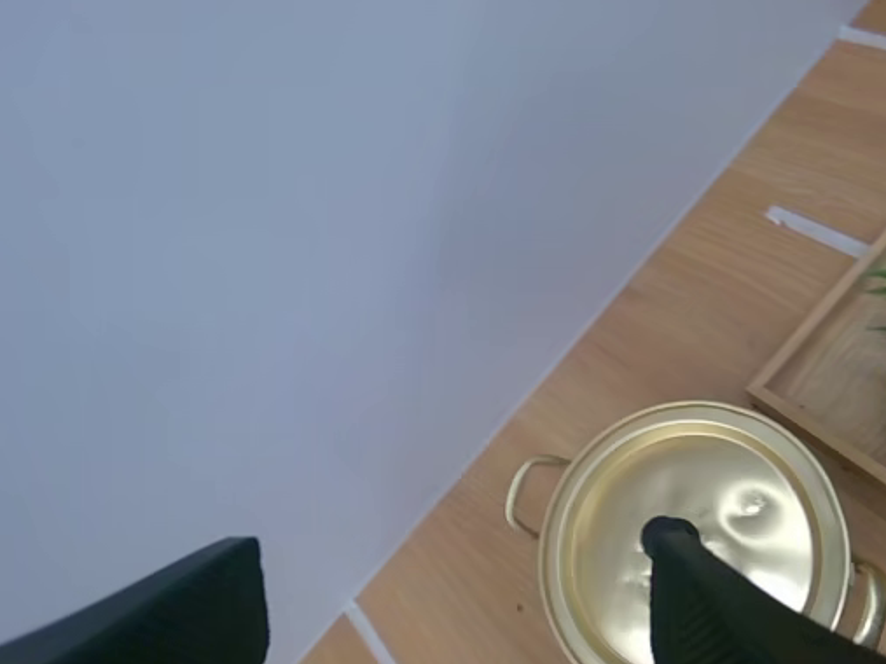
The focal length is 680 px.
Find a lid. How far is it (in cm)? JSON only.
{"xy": [717, 465], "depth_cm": 41.0}
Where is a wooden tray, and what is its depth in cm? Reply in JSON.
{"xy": [829, 385], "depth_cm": 45.9}
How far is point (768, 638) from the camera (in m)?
0.074
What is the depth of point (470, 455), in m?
0.565
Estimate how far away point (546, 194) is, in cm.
47.5
